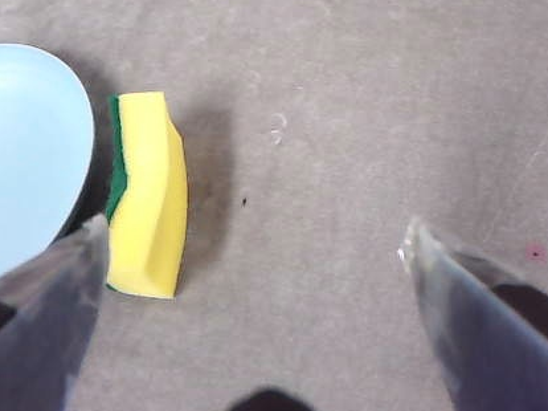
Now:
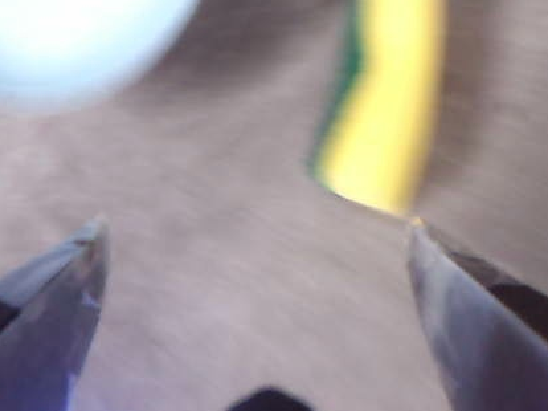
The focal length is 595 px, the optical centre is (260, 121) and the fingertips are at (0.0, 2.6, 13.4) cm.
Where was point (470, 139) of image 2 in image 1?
[219, 229]
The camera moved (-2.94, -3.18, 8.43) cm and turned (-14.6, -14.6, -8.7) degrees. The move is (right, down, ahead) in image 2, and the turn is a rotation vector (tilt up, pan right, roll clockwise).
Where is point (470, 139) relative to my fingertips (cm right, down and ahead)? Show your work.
Match in image 1: (219, 229)
Lens distortion: small
With the camera's turn undone = (219, 229) rotated by (14.6, 14.6, 8.7) degrees = (367, 81)
Disparity in x = 367 - 470 = -103 px
Pixels from centre = 367 - 260 = 107 px
Depth = (focal length * move right - pixels from centre * move ahead) / disparity = (595 * (-2.94) - 107 * 8.43) / (-103) = (-1749.3 - 902.01) / (-103) = -2651.31 / (-103) = 25.7 cm
Right of the camera = (x - centre x) * depth / focal length = (470 - 260) * 25.7 / 595 = 9.1 cm
Down from the camera = (y - centre y) * depth / focal length = (139 - 121) * 25.7 / 595 = 0.8 cm
Offset = (right, down, depth) - fingertips = (9.1, 0.8, 25.7) - (0.0, 2.6, 13.4) = (9.1, -1.8, 12.3) cm
Between the fingers? no
